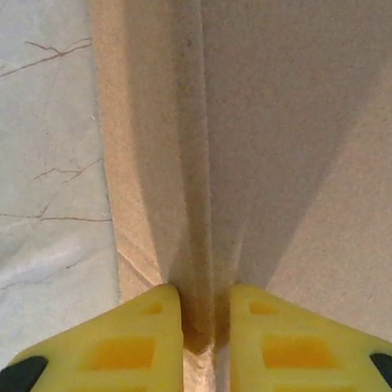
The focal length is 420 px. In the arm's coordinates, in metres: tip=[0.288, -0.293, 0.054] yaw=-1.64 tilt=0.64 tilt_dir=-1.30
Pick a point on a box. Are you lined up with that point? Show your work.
Box: pixel (348, 108)
Spot straight below the gripper: (206, 310)
Gap right in the image ≈ 0.041 m
Gap up in the image ≈ 0.041 m
Image right, in the arm's axes = (cos(yaw), sin(yaw)) = (cos(-1.64), sin(-1.64)) = (-0.069, -0.998)
Image up, in the arm's axes = (-sin(yaw), cos(yaw)) = (0.998, -0.069)
Move = gap right × image right + gap up × image up = 0.041 × (-0.069, -0.998) + 0.041 × (0.998, -0.069) = (0.038, -0.044) m
New position = tip + move = (0.288, -0.293) + (0.038, -0.044) = (0.326, -0.337) m
Distance to move = √(0.038² + (-0.044)²) = 0.058 m
Lined up (within 0.02 m)? 0.058 ≥ 0.02, so no
